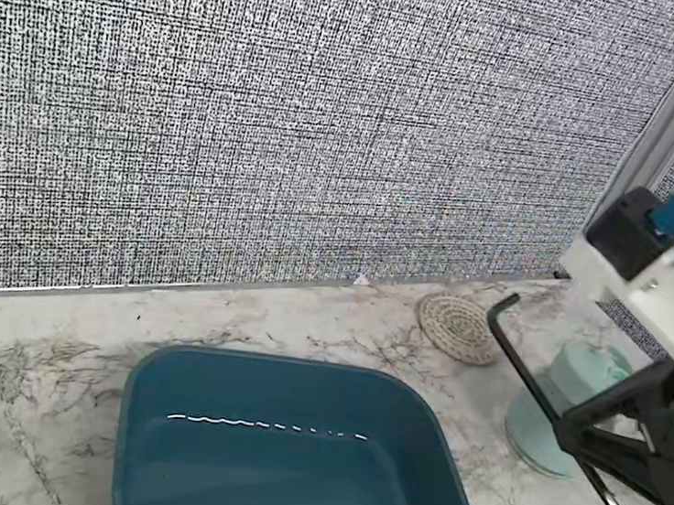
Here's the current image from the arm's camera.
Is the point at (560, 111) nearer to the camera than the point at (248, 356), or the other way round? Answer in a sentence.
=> Depth-wise, of the point at (248, 356) and the point at (560, 111), the nearer is the point at (248, 356).
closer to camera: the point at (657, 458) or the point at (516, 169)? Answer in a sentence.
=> For the point at (657, 458) versus the point at (516, 169), closer to the camera is the point at (657, 458).
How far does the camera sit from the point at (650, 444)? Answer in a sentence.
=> The distance between the camera and the point at (650, 444) comes out to 29.4 cm.
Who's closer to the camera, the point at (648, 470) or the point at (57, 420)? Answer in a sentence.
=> Of the two, the point at (648, 470) and the point at (57, 420), the one nearest the camera is the point at (648, 470).
